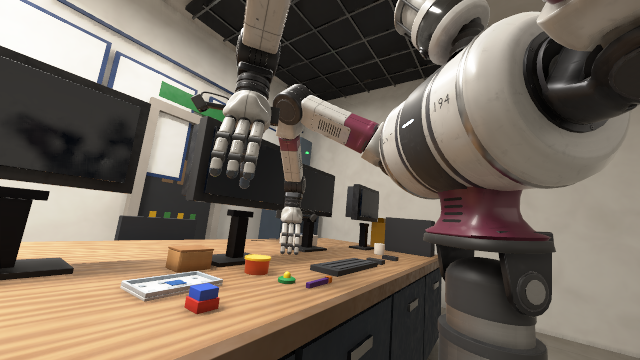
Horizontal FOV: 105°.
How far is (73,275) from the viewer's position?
73.3 centimetres

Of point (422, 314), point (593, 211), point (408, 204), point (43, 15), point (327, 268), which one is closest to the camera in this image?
point (327, 268)

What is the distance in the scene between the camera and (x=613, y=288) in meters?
2.527

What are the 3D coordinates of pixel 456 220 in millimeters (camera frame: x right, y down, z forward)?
(222, 66, 400)

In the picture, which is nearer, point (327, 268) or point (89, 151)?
point (89, 151)

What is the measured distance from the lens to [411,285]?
56.67 inches

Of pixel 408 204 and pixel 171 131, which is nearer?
pixel 171 131

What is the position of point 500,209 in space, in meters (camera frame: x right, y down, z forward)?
(0.270, 0.044, 0.369)

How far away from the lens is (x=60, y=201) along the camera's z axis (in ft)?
7.624

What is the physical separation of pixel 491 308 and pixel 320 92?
472.6 centimetres

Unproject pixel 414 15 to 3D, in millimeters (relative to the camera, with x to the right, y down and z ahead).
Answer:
(197, -343, 514)

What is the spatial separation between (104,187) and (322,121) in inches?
31.41

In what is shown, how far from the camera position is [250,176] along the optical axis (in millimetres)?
351

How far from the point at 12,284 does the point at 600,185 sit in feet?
14.418

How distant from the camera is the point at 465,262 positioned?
0.405 meters

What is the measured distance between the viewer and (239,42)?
0.423 m

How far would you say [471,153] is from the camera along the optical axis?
321 mm

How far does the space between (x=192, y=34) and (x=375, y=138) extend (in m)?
3.817

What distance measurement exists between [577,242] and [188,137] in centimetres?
477.9

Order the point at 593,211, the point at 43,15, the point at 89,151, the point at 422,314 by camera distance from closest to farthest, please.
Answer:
the point at 89,151, the point at 422,314, the point at 43,15, the point at 593,211

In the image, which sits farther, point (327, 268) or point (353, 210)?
point (353, 210)

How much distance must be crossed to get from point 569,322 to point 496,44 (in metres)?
3.823

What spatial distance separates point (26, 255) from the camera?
0.907m
